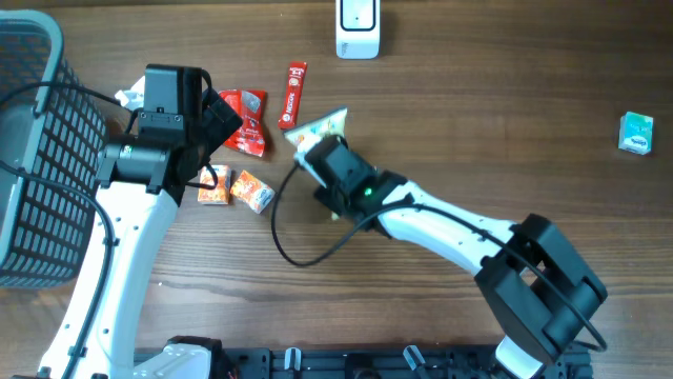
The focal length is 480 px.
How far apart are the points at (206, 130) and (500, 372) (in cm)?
53.9
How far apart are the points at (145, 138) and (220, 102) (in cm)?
19.3
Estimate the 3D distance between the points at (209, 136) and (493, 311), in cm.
41.6
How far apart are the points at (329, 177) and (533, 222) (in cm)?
30.1
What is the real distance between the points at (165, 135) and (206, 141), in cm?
9.8
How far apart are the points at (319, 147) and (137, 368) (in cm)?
36.2
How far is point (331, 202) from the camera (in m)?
0.799
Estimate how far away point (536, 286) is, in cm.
48.3
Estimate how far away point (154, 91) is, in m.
0.512
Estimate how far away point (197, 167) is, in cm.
52.6
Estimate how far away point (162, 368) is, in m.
0.558
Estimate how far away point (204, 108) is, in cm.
63.9
